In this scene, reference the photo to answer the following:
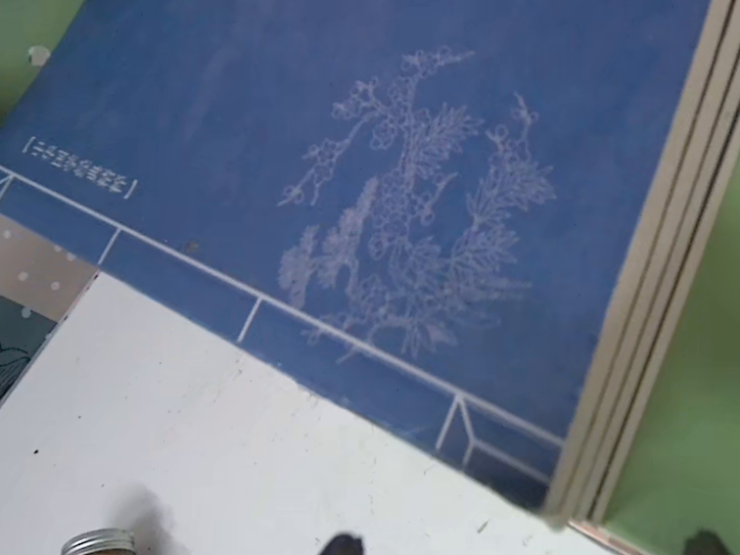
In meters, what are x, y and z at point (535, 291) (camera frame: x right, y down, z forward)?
(0.029, 0.002, 0.114)

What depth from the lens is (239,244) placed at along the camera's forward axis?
0.500 ft

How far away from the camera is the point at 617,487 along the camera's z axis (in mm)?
130

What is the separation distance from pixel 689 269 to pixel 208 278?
104mm

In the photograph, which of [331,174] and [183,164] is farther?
[183,164]

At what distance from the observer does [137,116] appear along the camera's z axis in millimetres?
185

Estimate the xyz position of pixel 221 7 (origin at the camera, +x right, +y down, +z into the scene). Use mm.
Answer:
(-37, -67, 179)

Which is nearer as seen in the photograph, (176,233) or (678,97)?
(678,97)

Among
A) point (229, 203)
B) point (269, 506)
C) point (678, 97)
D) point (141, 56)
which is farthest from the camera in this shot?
point (269, 506)

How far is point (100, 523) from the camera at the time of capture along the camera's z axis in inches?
21.89

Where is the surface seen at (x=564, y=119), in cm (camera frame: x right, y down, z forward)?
(3.6, -2.8, 11.8)

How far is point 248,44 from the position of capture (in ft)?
0.559

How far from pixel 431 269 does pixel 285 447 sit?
0.402 m

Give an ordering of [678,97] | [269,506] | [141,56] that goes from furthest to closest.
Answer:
[269,506], [141,56], [678,97]

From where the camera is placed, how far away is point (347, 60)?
151 mm

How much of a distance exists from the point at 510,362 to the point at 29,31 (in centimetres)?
18.2

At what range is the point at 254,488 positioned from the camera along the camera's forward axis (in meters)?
0.504

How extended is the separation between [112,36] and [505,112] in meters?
0.128

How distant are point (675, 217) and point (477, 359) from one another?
47 millimetres

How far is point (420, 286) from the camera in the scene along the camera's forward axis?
126 mm

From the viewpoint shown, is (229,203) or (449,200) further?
(229,203)

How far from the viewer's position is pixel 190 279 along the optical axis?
0.511 ft
